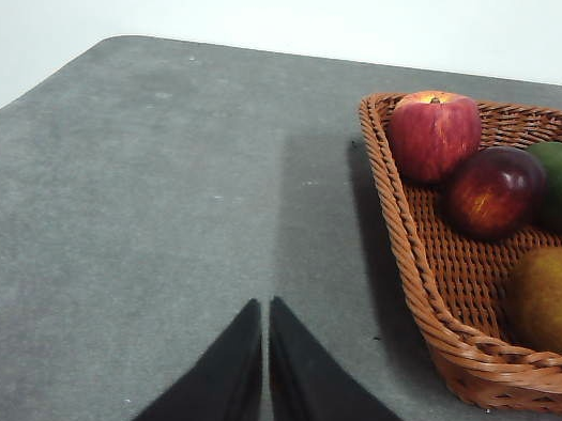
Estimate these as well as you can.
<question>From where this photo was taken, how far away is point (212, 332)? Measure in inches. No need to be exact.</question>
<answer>10</answer>
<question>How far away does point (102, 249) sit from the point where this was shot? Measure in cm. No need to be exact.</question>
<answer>31</answer>
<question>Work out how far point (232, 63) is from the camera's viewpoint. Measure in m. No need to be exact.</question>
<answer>0.65</answer>
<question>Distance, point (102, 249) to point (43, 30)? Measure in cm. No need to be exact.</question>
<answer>52</answer>
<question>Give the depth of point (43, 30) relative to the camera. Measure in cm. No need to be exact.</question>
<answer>68</answer>
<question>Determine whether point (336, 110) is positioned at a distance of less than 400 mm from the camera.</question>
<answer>nope</answer>
